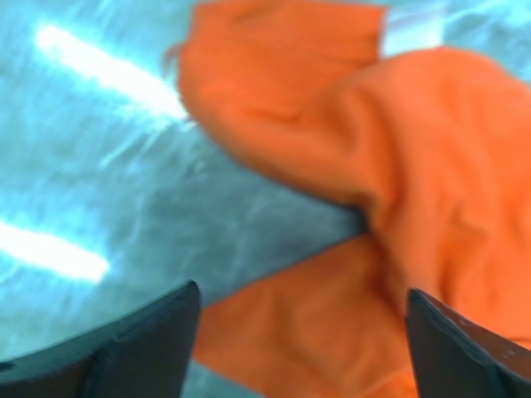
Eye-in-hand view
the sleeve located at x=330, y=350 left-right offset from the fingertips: 0.5 in to the right
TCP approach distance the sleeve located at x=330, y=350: 0.4 in
